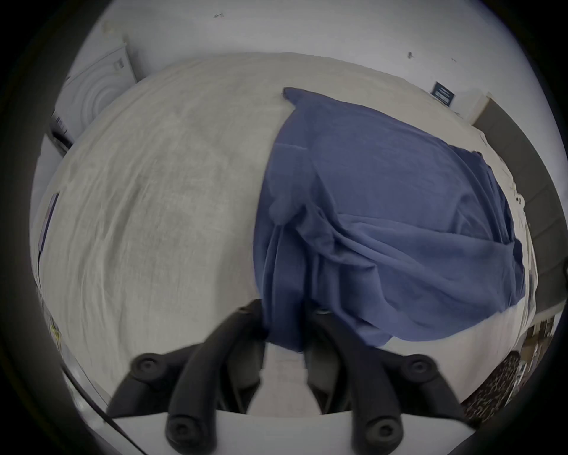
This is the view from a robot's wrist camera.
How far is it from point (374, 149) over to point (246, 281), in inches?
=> 9.4 inches.
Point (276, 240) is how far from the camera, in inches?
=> 5.0 inches.
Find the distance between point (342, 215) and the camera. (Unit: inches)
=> 6.6 inches.
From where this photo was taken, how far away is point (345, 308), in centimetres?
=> 13.9 centimetres.
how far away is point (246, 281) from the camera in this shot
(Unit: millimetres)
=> 116 millimetres.
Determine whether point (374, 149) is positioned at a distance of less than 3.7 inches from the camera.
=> No.
